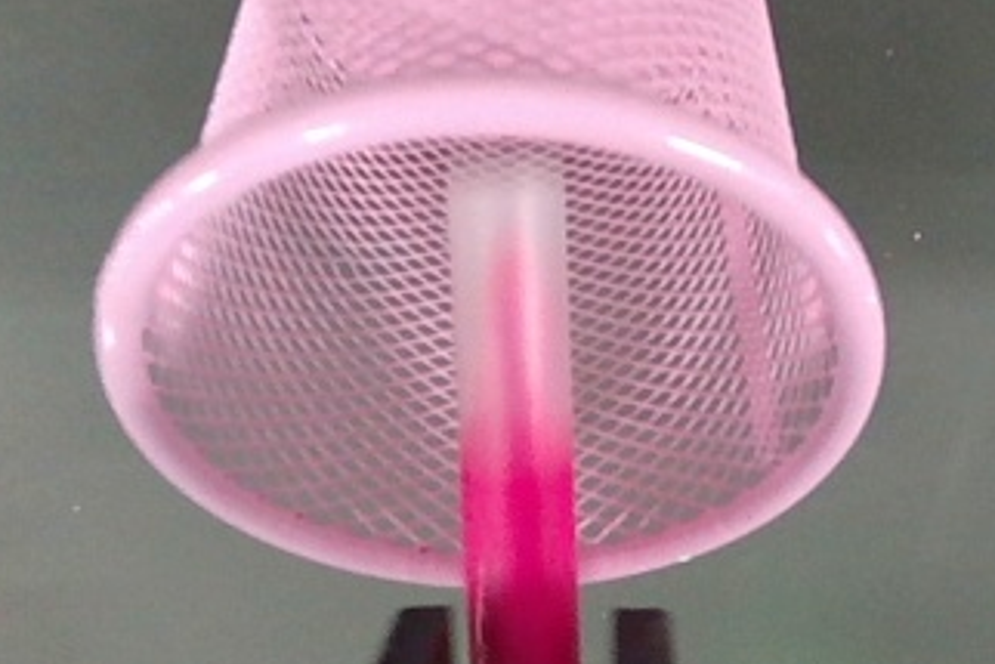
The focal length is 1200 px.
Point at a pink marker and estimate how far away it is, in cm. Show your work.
Location: (529, 594)
Opposite edges: (469, 591), (577, 587)
Apparent size = sqrt((577 - 469)^2 + (591 - 587)^2) = 108 px
Real size ≈ 1.3 cm
Distance from the camera = focal length * real size / apparent size = 1200 * 1.3 / 108 = 14.4 cm
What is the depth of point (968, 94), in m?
0.23
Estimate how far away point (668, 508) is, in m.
0.17
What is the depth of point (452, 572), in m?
0.17
